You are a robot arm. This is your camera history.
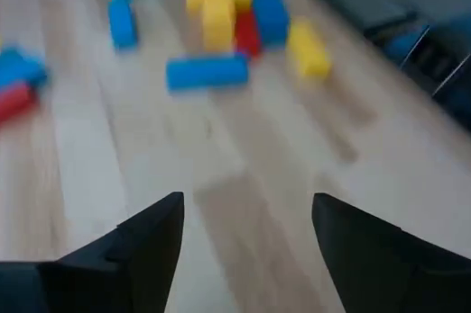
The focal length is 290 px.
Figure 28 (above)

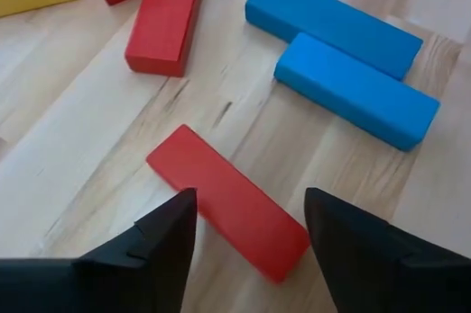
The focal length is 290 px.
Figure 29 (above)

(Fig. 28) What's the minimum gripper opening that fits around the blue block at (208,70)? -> 1.1 inches
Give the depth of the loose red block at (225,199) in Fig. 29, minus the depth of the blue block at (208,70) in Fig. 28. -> -5.6 inches
